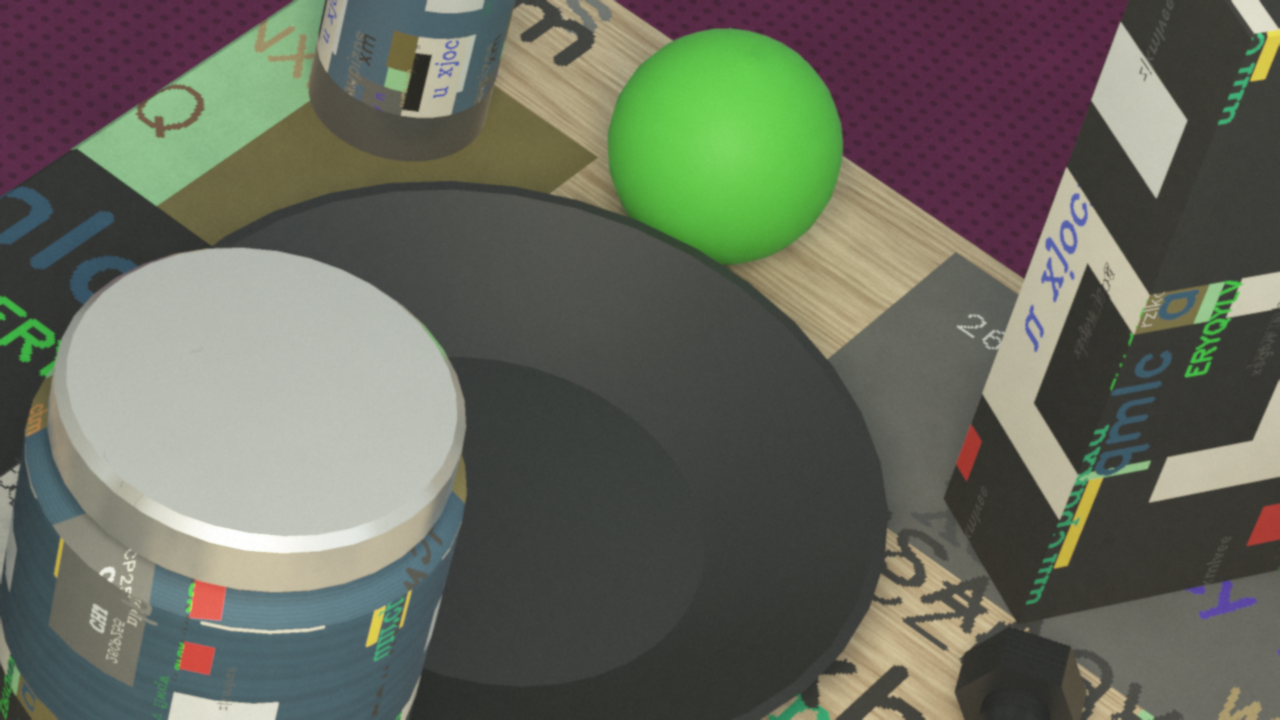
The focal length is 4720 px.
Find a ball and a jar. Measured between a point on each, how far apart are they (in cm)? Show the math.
Ball: at (726, 144), depth: about 110.8 cm
Jar: at (232, 500), depth: about 85.7 cm
Difference across the image: about 12.1 cm
Depth difference = 110.8 - 85.7 = 25.1 cm
Distance = sqrt(difference across the image^2 + depth difference^2) = sqrt(12.1^2 + 25.1^2) = 27.9 cm
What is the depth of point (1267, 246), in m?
1.013
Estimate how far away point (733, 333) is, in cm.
110.6
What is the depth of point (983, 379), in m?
1.140
